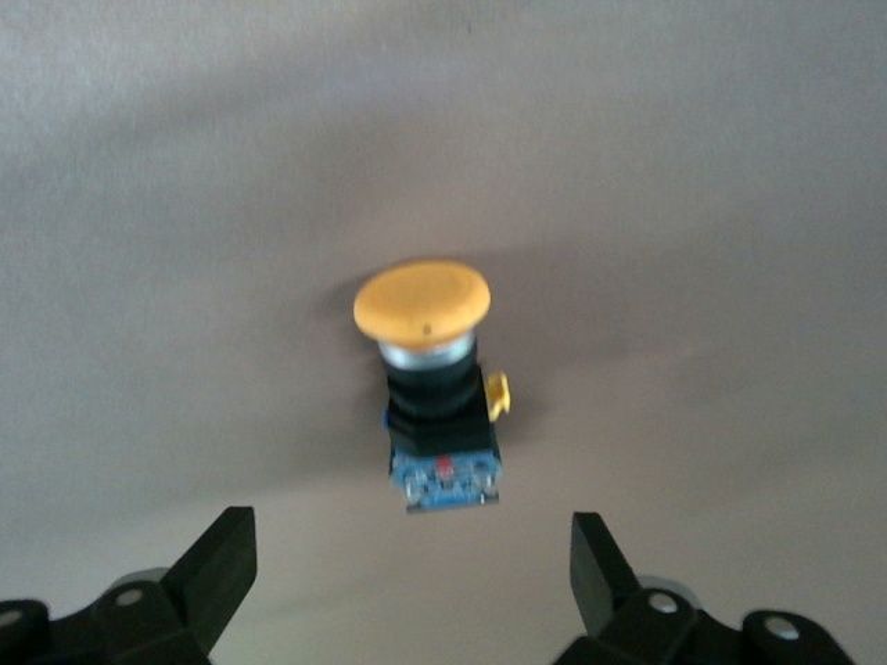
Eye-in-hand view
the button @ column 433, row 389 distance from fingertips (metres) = 0.048
